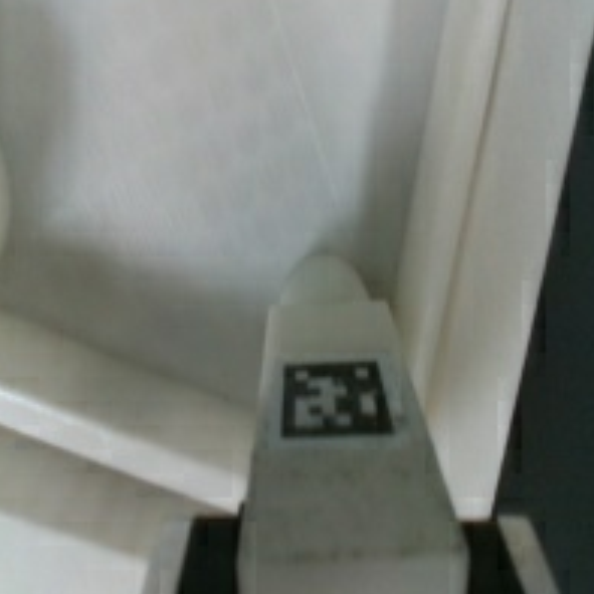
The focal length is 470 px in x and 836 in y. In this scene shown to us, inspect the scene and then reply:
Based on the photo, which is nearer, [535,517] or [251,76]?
[251,76]

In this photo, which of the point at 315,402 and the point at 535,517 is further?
the point at 535,517

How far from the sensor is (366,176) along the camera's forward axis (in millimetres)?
143

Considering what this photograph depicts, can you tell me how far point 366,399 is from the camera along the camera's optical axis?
82 millimetres

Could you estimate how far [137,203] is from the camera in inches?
5.71

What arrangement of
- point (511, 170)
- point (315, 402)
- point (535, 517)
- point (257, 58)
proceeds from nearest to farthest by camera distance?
point (315, 402) → point (511, 170) → point (257, 58) → point (535, 517)

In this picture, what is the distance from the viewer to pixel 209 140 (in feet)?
0.466

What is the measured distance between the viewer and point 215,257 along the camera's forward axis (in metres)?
0.147

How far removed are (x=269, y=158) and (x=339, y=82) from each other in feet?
0.078

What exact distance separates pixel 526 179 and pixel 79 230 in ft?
0.413

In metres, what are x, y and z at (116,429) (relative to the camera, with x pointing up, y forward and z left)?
(-0.021, 0.137, 0.051)

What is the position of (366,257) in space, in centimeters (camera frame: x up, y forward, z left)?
(0.7, 14.7, -2.2)

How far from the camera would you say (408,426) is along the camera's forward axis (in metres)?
0.077

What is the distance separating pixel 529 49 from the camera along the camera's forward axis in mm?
112

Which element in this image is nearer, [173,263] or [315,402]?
[315,402]

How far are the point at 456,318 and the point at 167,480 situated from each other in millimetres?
83

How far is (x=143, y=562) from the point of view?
0.440 ft

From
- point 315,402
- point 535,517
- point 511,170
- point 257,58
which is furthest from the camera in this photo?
point 535,517

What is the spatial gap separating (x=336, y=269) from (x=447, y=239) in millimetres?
35

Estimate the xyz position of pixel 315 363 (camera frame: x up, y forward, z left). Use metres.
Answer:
(-0.007, 0.090, -0.003)

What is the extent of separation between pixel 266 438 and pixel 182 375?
0.272 feet

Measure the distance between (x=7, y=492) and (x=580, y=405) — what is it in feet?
0.580

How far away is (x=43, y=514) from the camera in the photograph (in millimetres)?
135
